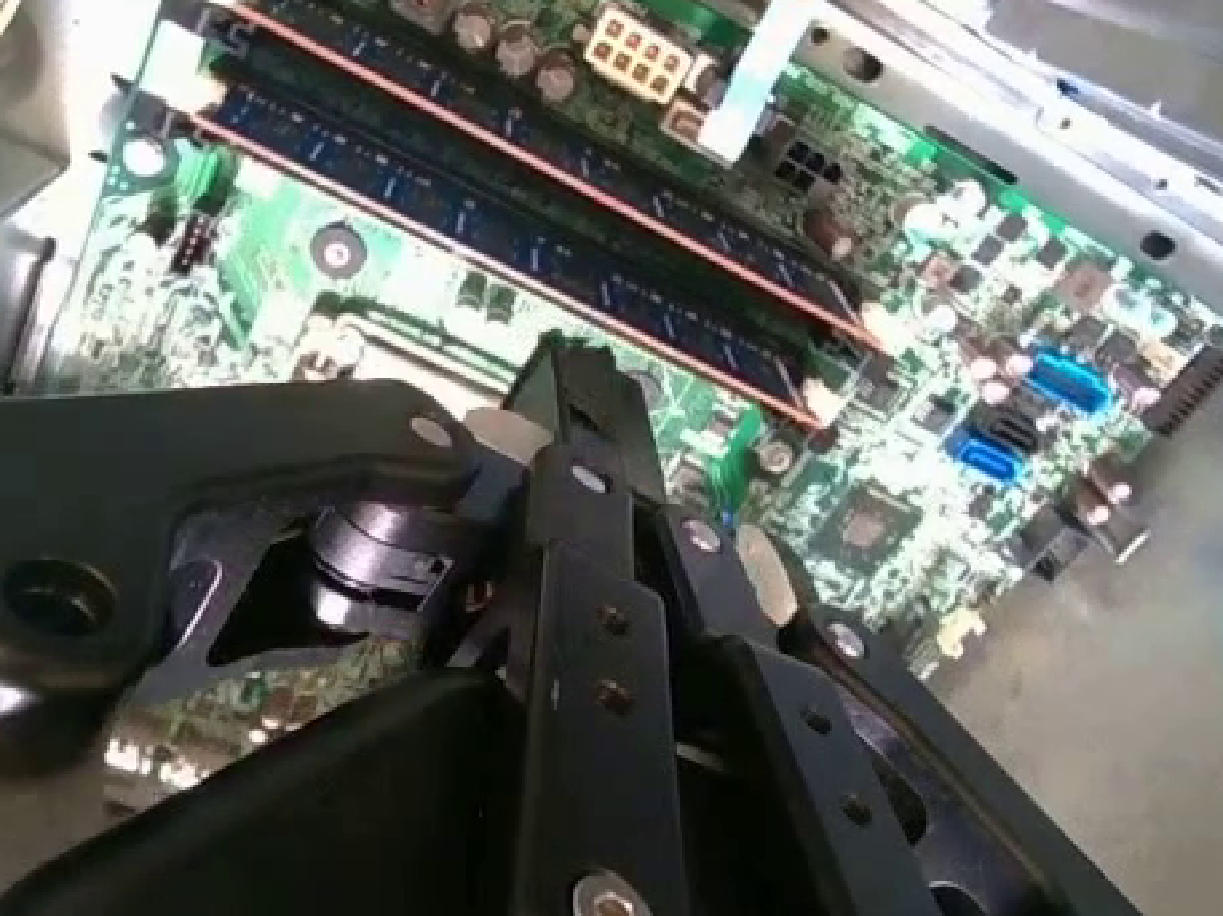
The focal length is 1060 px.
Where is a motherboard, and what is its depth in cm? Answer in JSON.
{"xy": [405, 156], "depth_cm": 21.0}
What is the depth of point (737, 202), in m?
0.225
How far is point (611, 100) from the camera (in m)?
0.211
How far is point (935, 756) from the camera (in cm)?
10.3
